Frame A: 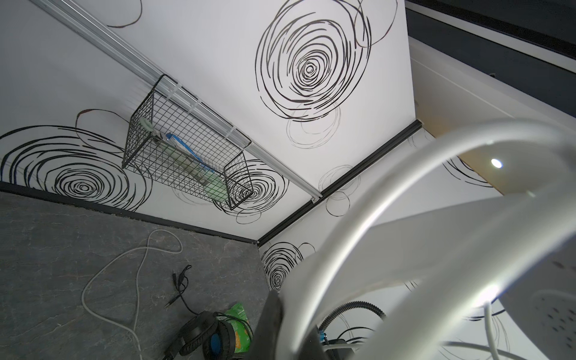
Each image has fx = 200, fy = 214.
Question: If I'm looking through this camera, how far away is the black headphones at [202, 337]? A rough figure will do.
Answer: 51 centimetres

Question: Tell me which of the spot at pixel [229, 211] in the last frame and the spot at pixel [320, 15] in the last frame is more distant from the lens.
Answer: The spot at pixel [229, 211] in the last frame

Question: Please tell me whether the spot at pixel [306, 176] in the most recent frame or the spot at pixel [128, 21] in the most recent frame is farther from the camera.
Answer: The spot at pixel [306, 176] in the most recent frame

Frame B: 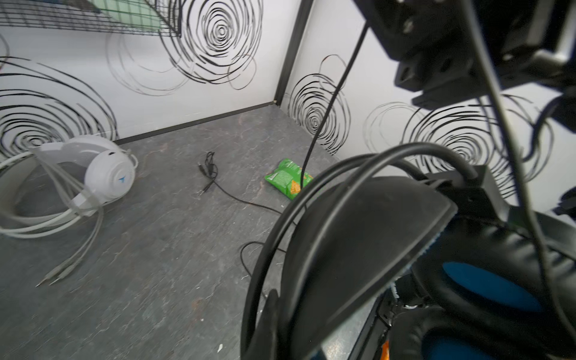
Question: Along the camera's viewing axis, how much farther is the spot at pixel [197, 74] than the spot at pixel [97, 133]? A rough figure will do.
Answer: 9 centimetres

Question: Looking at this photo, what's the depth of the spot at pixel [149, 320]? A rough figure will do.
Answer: 34 centimetres

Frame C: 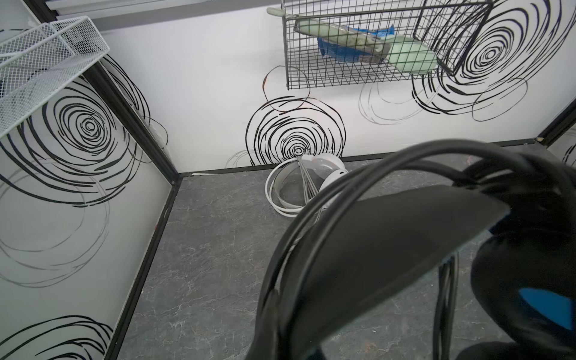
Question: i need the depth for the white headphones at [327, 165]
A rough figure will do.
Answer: 52 centimetres

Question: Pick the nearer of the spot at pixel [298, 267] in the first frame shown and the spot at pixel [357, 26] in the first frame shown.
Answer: The spot at pixel [298, 267] in the first frame shown

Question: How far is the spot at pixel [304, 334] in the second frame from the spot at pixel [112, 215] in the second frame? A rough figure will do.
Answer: 52 centimetres

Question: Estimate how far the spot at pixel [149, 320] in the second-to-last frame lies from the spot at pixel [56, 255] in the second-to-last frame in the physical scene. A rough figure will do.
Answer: 20 centimetres

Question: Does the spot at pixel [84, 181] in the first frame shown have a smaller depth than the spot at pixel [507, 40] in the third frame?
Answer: No

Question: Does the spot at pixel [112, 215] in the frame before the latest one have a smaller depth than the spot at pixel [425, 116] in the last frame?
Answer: Yes

